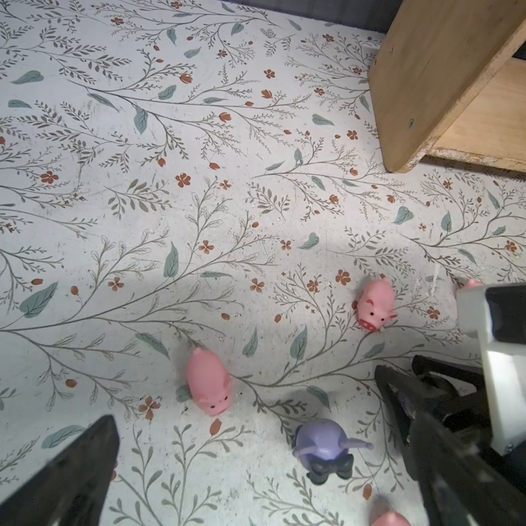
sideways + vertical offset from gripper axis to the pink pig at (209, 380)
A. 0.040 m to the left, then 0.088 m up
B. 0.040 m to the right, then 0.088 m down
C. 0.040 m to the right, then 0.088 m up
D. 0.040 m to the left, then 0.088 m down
D.

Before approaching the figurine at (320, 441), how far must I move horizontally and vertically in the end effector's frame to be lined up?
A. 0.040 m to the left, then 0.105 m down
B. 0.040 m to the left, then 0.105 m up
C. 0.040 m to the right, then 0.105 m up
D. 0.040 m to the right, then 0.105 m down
D.

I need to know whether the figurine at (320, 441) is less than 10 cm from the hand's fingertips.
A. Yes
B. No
B.

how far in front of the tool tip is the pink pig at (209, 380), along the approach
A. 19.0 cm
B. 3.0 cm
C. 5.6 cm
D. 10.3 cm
D.

